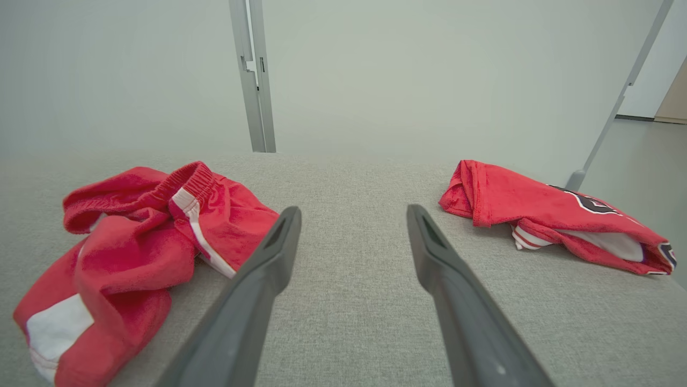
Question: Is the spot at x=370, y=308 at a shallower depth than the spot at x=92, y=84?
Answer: Yes

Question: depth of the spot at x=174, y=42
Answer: ~66.7 cm

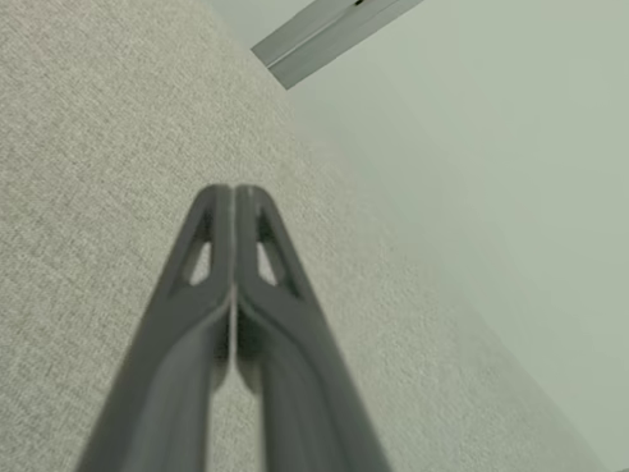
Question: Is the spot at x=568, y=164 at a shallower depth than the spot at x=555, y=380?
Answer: Yes

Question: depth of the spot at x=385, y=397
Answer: ~34.4 cm

